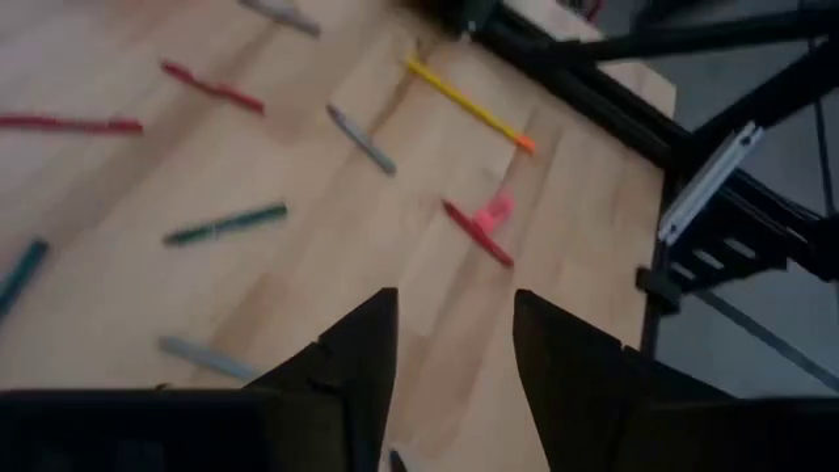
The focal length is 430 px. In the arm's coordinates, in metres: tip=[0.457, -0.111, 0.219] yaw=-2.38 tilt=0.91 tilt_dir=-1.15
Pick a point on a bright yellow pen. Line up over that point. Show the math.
Bright yellow pen: at (522, 142)
Spot straight below the gripper: (308, 409)
Gap right in the image ≈ 0.194 m
Gap up in the image ≈ 0.280 m
Image right, in the arm's axes = (cos(yaw), sin(yaw)) = (cos(-2.38), sin(-2.38)) = (-0.724, -0.690)
Image up, in the arm's axes = (-sin(yaw), cos(yaw)) = (0.690, -0.724)
Move = gap right * image right + gap up * image up = 0.194 * (-0.724, -0.690) + 0.280 * (0.690, -0.724) = (0.053, -0.337) m
Target = tip + move = (0.457, -0.111) + (0.053, -0.337) = (0.510, -0.448) m
Length of the move = sqrt(0.053^2 + (-0.337)^2) = 0.341 m
Lined up to begin with (within 0.02 m)? 0.341 >= 0.02, so no
